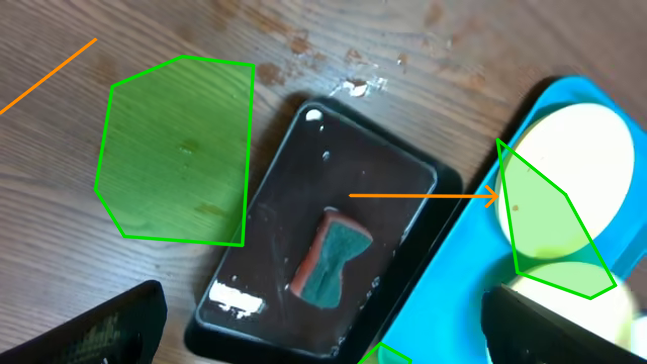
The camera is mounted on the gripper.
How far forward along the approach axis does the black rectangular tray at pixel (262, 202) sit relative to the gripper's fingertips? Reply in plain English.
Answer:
Depth-wise, along the approach, the black rectangular tray at pixel (262, 202) lies in front of the fingers by 0.207 m.
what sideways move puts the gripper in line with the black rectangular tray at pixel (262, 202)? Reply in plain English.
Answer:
Measured left/right from the fingertips, the black rectangular tray at pixel (262, 202) sits 0.060 m to the left.
